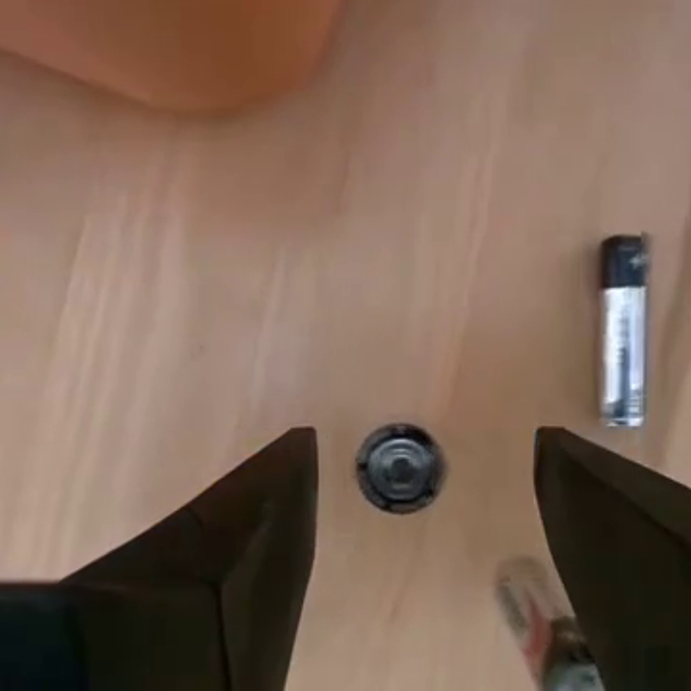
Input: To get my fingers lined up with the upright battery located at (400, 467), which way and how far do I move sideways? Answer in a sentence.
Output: My estimate is 0.5 cm to the left.
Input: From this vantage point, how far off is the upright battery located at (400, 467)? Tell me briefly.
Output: Somewhere near 10.0 cm.
